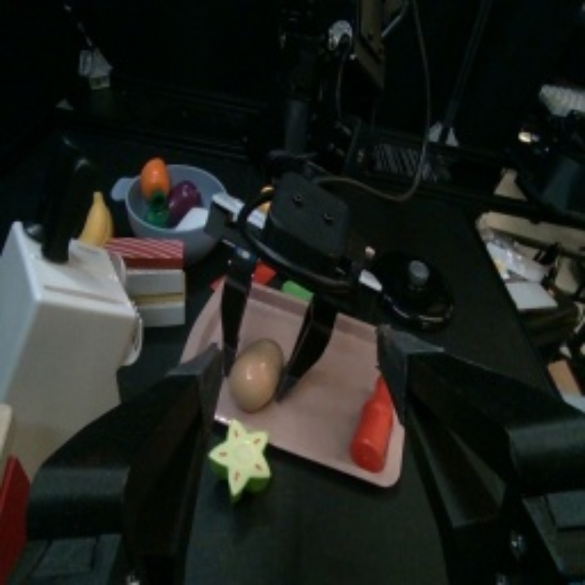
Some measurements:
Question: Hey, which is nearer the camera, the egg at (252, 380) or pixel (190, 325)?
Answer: The egg at (252, 380).

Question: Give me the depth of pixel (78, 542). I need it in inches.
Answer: 2.7 inches.

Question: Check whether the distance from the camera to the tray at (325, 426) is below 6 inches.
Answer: No.

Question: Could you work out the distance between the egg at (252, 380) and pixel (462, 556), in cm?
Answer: 24.3 centimetres.

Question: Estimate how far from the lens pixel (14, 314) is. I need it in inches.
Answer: 8.4 inches.

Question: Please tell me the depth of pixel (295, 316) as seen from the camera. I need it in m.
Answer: 0.415 metres.

